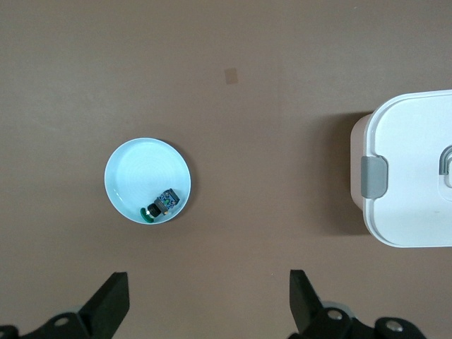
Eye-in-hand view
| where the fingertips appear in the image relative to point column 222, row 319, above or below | Above. |
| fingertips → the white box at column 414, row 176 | 15.0 inches. |
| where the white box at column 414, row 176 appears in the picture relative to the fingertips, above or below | Above. |
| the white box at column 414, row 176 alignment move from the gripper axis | Right by 11.4 inches, up by 1.3 inches. |
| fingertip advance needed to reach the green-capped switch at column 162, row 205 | 15.7 inches. |
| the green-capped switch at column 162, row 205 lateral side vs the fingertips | Left. |
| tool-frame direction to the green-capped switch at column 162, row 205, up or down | Down. |
